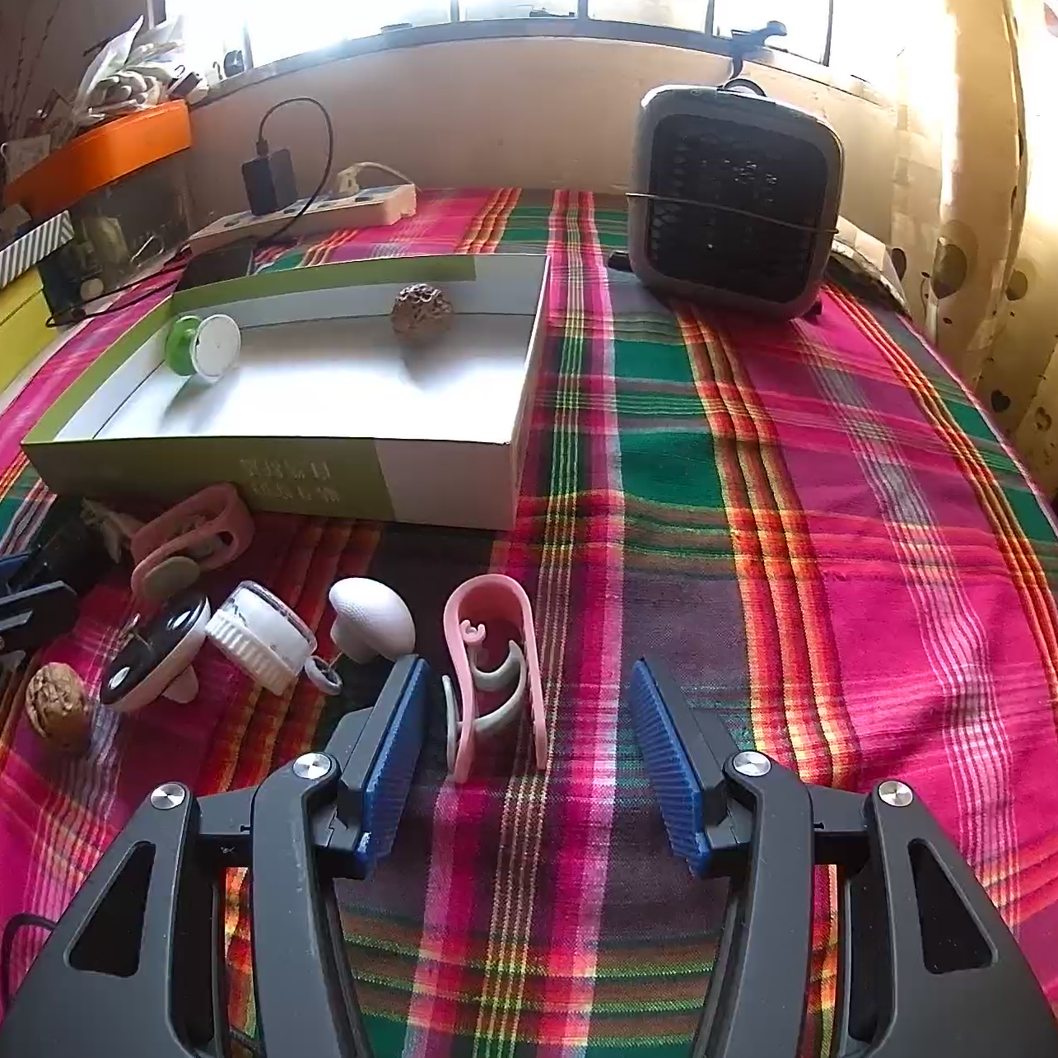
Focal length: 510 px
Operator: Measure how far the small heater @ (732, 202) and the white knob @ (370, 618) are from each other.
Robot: 26.0 cm
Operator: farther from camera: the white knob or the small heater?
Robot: The small heater
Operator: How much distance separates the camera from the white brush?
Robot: 10.8 cm
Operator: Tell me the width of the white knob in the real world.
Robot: 1.9 cm
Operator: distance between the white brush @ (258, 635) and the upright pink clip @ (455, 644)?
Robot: 4.9 cm
